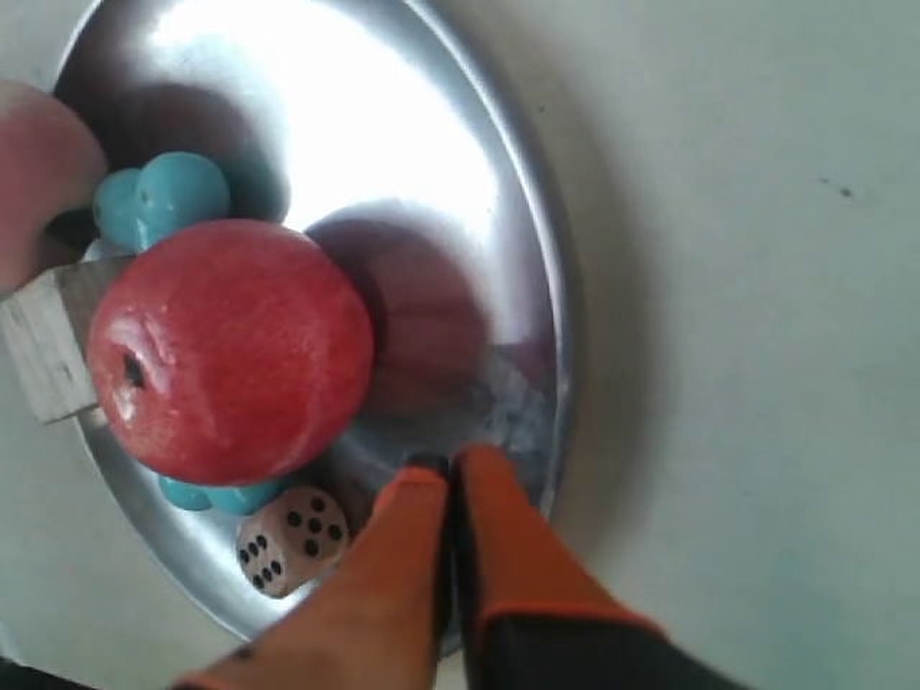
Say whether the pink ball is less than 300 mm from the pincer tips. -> Yep
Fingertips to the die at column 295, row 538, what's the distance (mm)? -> 145 mm
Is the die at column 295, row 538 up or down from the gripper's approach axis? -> Down
